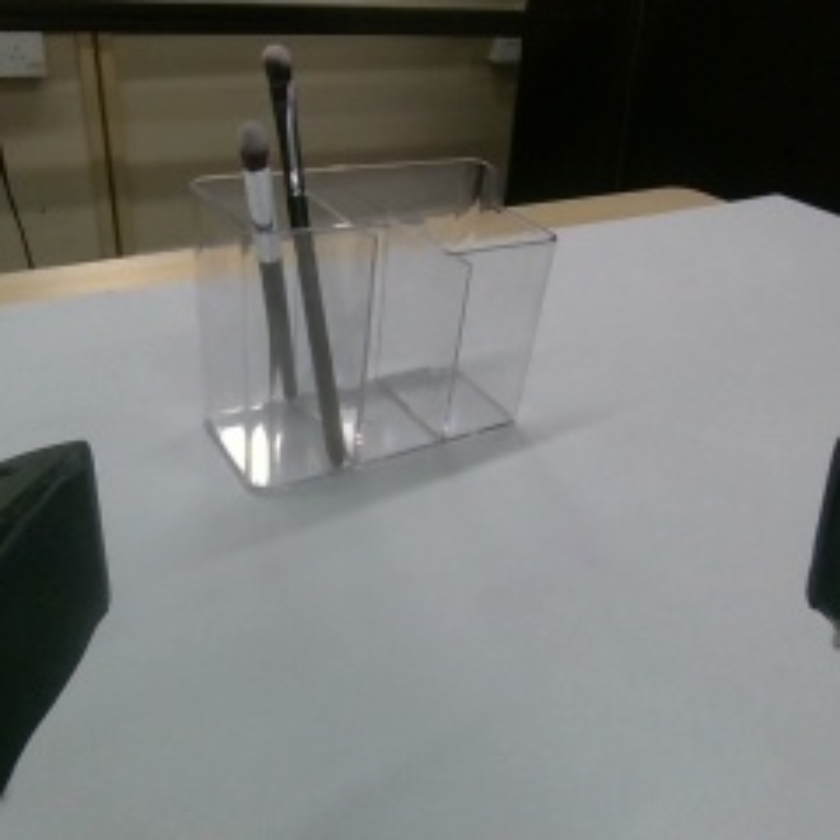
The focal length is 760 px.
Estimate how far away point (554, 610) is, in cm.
24.7
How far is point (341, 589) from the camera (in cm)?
24.7
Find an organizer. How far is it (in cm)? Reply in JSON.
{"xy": [428, 260], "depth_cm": 26.4}
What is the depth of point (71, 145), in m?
1.37
